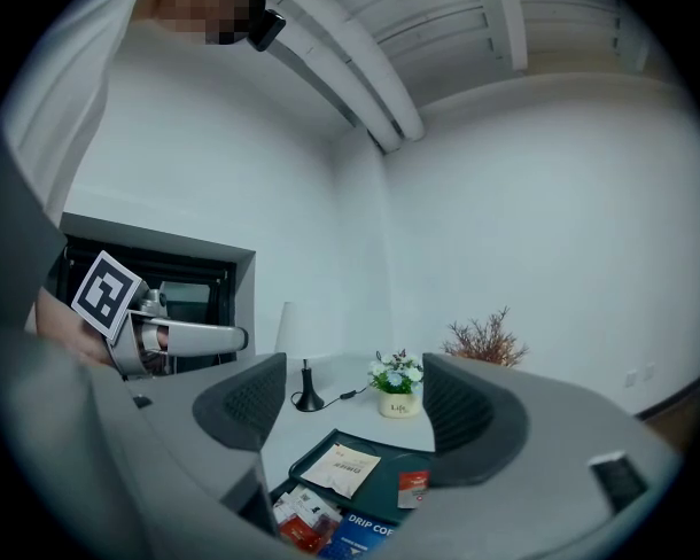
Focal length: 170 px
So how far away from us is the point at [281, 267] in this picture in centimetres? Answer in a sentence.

The point at [281, 267] lies at roughly 83 cm from the camera.

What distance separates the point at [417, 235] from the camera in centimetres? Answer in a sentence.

From the viewpoint of this photo, the point at [417, 235] is 110 cm away.

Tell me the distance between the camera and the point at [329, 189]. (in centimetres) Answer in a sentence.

The scene depth at the point at [329, 189] is 125 cm.

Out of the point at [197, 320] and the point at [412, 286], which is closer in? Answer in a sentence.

The nearer to the camera, of the point at [197, 320] and the point at [412, 286], is the point at [197, 320].

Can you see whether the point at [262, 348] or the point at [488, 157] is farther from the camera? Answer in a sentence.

Of the point at [262, 348] and the point at [488, 157], the one farther from the camera is the point at [488, 157].

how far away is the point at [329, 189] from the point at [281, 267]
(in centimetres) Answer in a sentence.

The 3D distance between the point at [281, 267] and the point at [329, 189] comes to 79 cm.

